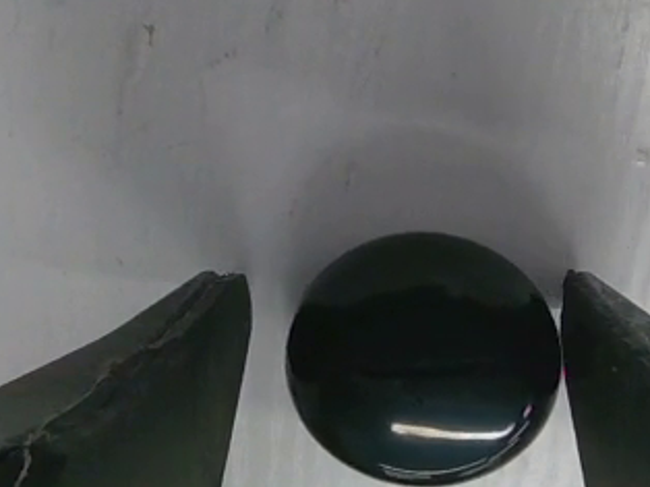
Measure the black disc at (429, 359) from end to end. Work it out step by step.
Actual span ≈ 4.7 cm
Edges: (288, 359), (559, 359)
Apparent span = 559 - 288 = 271 px
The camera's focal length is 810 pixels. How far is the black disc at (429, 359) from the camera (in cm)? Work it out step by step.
Depth = focal length · actual span / apparent span = 810 · 4.7 / 271 = 14.0 cm
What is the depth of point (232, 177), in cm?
14.4
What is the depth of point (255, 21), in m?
0.132
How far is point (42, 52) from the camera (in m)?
0.137
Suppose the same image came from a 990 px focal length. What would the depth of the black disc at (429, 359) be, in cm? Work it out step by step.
Depth = focal length · actual span / apparent span = 990 · 4.7 / 271 = 17.2 cm
